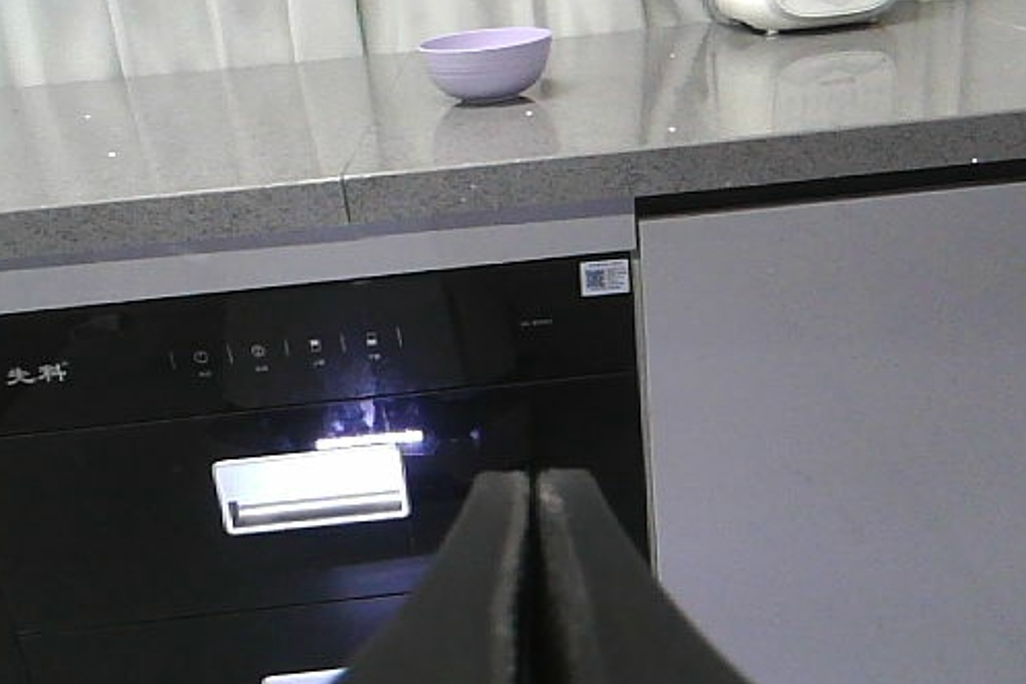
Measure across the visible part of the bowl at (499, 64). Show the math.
Actual span ≈ 11.2 cm
Edges: (427, 64), (544, 64)
Span in the image = 544 - 427 = 117 px
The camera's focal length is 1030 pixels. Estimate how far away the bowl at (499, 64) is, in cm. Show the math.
Distance from the camera = focal length * actual span / span in the image = 1030 * 11.2 / 117 = 98.6 cm
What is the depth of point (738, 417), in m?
0.894
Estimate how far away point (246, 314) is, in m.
0.847
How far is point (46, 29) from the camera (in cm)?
136.8
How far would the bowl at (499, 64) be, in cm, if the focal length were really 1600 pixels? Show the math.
Distance from the camera = focal length * actual span / span in the image = 1600 * 11.2 / 117 = 153.2 cm
